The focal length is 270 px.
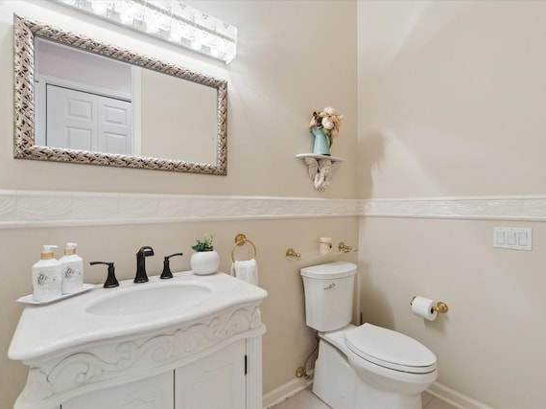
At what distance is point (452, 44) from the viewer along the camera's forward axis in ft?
5.06

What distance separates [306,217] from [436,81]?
118 centimetres

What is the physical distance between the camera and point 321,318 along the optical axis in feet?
5.12

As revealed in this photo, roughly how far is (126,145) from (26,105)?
0.30m

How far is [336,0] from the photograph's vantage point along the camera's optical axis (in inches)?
75.1

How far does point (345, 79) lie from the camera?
1.97m

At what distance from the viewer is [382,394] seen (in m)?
1.27

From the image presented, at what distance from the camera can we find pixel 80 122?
1.01 metres

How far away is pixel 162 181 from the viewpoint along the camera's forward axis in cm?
120

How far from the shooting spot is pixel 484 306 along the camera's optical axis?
1410mm

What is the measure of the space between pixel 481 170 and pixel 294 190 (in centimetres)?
106

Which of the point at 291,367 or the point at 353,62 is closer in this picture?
the point at 291,367

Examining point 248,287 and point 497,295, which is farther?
point 497,295

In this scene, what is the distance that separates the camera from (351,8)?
6.62 feet

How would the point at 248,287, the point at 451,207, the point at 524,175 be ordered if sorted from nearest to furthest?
the point at 248,287 < the point at 524,175 < the point at 451,207

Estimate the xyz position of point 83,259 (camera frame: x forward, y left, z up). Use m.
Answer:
(1.02, 0.70, -0.20)

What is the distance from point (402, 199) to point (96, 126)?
5.68 ft

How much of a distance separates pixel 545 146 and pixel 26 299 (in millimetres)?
2165

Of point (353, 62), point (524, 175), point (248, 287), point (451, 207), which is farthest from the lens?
point (353, 62)

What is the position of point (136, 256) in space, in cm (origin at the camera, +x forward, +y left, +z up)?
(107, 53, -20)

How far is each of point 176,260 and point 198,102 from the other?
753 mm

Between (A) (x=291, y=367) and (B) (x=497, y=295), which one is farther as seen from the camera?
(A) (x=291, y=367)

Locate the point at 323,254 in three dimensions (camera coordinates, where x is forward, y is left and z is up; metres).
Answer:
(1.74, -0.34, -0.33)
